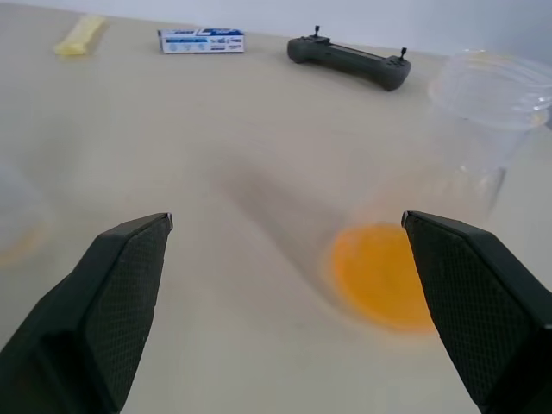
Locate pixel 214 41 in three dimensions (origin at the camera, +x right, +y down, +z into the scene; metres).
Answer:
(-0.105, -0.303, 0.622)

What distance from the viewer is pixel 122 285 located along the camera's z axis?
6.7 centimetres

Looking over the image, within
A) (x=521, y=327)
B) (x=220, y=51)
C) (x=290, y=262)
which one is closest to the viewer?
(x=521, y=327)

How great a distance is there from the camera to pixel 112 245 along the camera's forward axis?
7.1 centimetres

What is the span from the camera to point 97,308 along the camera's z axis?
5.9cm

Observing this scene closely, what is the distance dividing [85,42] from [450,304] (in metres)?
0.702

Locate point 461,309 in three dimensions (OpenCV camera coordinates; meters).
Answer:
(0.041, 0.022, 0.072)

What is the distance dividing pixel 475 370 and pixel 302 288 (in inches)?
7.83

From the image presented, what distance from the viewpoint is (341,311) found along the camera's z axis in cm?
25.1

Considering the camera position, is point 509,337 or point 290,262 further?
point 290,262

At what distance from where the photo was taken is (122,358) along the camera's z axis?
67 millimetres

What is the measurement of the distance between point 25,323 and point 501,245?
0.092 meters

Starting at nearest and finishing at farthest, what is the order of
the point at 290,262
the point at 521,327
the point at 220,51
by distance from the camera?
the point at 521,327 < the point at 290,262 < the point at 220,51

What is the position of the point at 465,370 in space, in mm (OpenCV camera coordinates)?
(41, 35, 71)

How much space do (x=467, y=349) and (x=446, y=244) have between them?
23 millimetres

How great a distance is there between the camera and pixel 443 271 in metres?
0.079

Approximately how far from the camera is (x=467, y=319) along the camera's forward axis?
70mm

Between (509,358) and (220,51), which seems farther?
(220,51)

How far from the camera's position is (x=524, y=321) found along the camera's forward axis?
5.7 cm

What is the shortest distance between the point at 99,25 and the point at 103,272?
0.780 meters

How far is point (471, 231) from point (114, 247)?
0.078 meters

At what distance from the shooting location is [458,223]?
0.082 meters
